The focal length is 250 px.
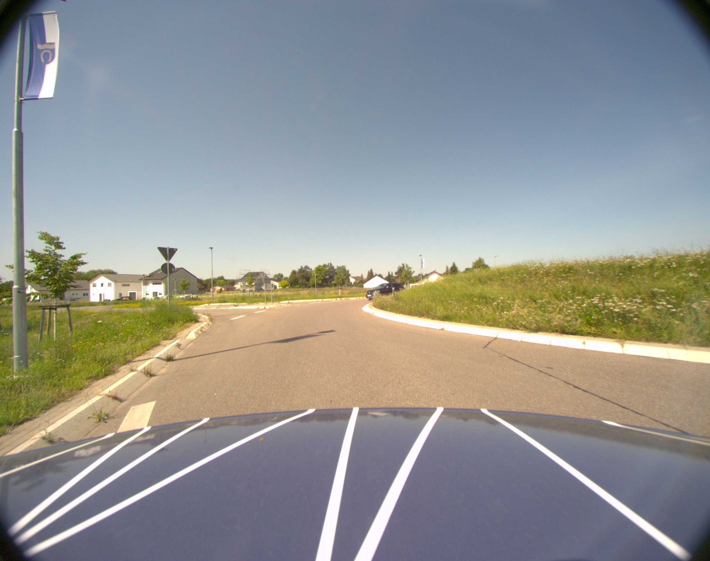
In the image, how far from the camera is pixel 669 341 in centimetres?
453

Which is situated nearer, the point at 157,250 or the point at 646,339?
the point at 646,339

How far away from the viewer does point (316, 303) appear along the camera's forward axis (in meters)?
23.2

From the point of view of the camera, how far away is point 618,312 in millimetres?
5403

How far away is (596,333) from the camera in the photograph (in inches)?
209

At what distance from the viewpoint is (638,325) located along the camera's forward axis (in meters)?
4.98

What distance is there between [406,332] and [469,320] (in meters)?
1.91

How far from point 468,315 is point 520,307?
1.57 m

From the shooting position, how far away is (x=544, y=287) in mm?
8225

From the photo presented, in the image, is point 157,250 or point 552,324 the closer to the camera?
point 552,324

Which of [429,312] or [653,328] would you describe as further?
[429,312]

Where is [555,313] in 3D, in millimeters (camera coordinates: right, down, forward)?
(4917, 753, 6162)

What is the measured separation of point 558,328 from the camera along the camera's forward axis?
5.53 meters

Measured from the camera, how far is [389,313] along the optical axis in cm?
1100

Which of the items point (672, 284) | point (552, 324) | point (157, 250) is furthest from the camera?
point (157, 250)

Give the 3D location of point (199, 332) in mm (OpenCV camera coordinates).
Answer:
(-5300, 1671, 8402)

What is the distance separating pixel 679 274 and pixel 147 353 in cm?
1483

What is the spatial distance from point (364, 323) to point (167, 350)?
6243 millimetres

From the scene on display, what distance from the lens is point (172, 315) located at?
10.6 metres

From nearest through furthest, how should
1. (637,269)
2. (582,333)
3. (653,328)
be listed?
(653,328) → (582,333) → (637,269)

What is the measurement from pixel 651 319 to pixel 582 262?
570 centimetres

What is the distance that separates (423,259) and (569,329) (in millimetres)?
35473

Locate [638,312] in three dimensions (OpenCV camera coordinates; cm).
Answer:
(594, 62, 525)
